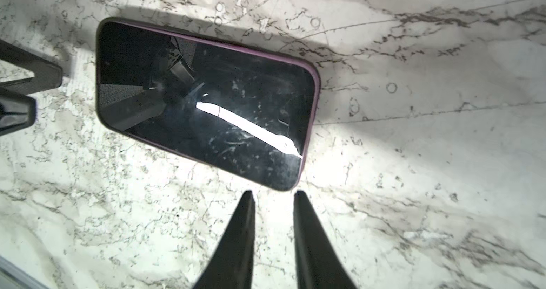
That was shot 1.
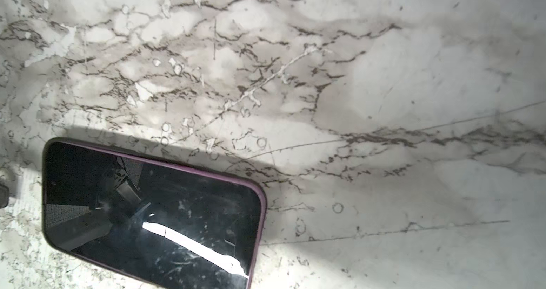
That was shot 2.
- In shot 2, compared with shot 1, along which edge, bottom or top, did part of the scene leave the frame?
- Bottom
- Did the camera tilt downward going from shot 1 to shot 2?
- No
